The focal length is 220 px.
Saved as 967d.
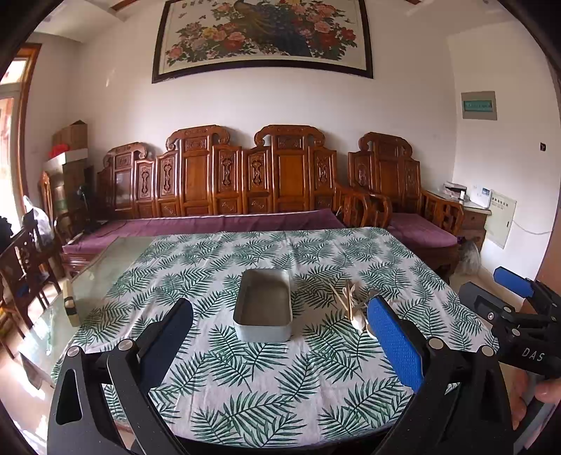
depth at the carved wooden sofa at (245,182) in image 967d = 1.51 m.
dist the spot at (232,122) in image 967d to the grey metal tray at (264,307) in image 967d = 1.42 m.
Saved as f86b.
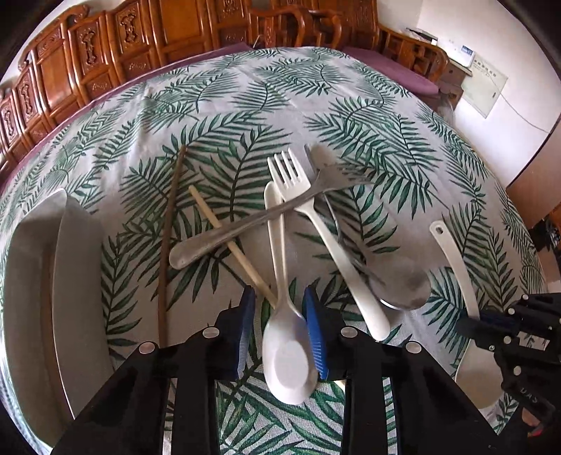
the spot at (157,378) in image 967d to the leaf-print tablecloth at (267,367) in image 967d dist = 0.34 m.
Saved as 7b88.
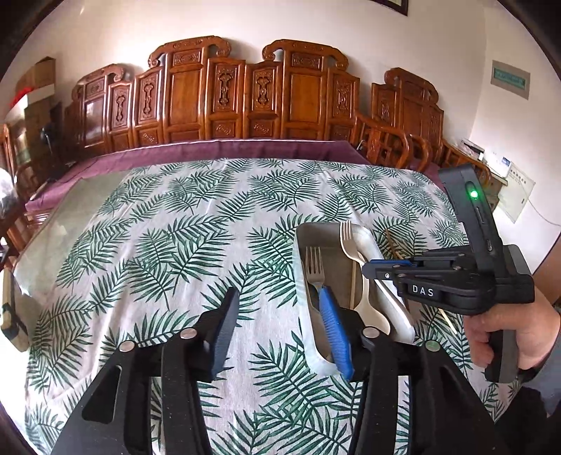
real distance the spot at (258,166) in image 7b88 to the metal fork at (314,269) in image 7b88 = 0.39 m.
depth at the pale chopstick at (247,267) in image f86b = 0.14 m.
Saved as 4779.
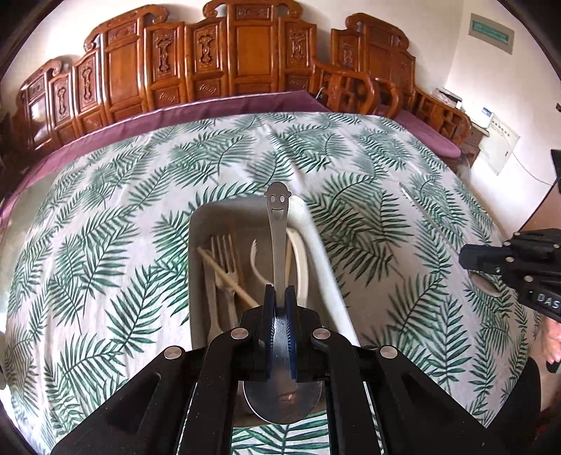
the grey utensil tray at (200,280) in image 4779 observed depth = 0.19 m.
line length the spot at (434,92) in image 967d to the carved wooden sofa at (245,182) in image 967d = 2.03 m.
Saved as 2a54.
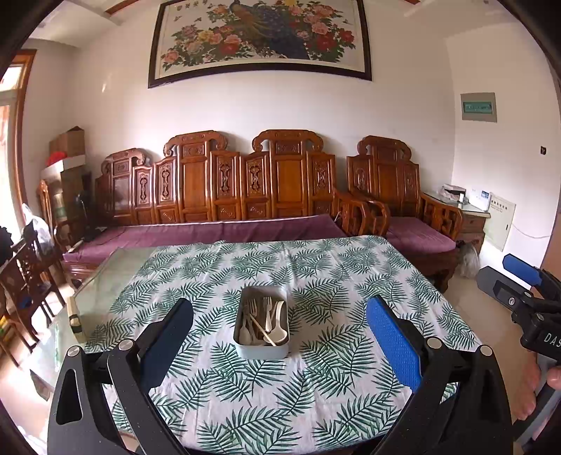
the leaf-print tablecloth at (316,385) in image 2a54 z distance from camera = 0.36 m.
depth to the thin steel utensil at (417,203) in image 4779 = 0.33 m.
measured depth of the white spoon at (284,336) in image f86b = 0.10 m.
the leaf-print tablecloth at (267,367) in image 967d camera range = 0.35 m.
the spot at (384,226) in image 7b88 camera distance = 0.43 m.
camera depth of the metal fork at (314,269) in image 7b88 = 0.31 m.
